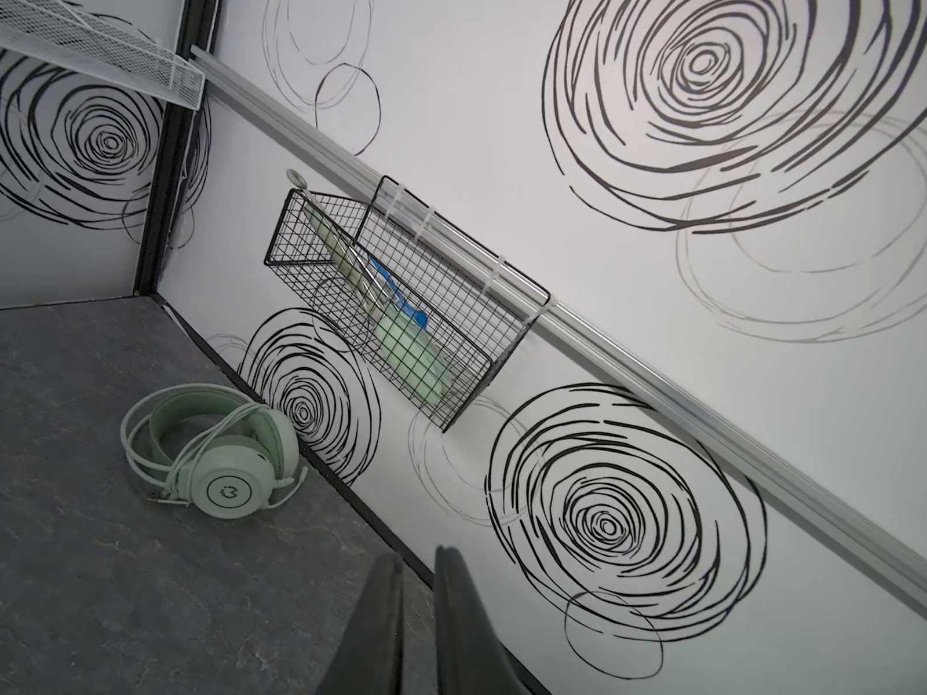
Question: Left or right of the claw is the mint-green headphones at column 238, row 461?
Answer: Pretty sure it's left.

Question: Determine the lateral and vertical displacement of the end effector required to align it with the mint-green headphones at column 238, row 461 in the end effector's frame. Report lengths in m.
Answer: Move the gripper 0.211 m to the left and 0.241 m down.

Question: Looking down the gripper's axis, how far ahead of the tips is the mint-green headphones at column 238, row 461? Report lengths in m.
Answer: Roughly 0.302 m.

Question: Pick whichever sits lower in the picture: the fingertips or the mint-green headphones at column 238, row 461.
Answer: The fingertips are lower in the picture.

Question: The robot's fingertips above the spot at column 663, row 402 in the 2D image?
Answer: No.

